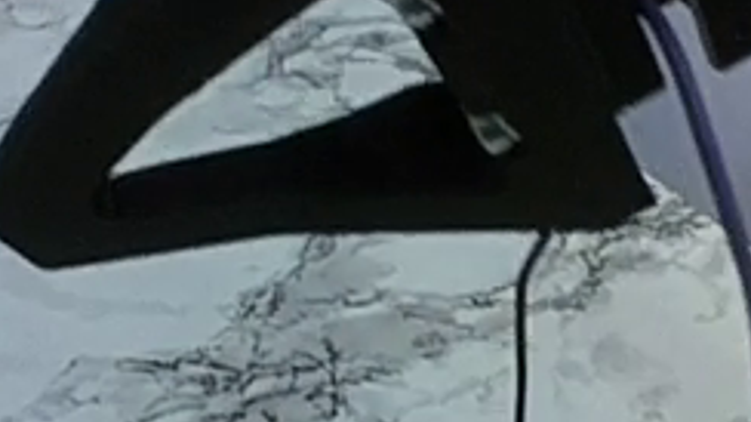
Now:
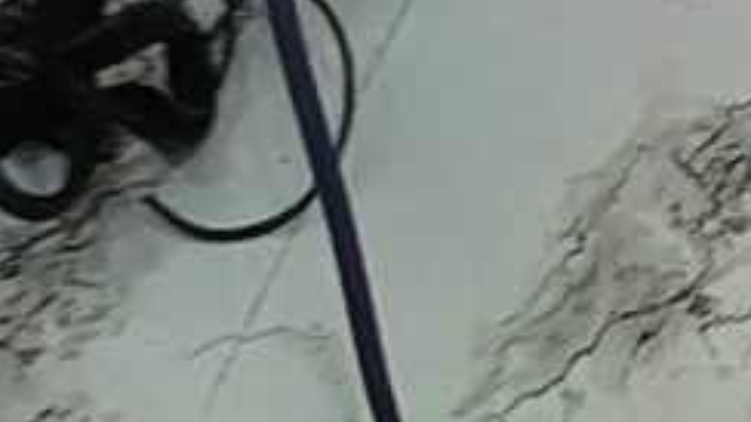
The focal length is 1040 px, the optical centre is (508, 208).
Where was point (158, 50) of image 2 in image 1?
moved
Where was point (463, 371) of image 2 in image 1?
out of view
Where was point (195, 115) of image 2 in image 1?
moved
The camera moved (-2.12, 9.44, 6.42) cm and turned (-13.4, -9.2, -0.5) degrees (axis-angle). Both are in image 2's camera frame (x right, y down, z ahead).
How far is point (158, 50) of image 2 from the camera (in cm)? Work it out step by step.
In image 1: it moved, so can't triangulate
Depth ≈ 18.5 cm
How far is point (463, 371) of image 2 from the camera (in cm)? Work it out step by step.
In image 1: out of view, so can't triangulate
Depth ≈ 17.0 cm
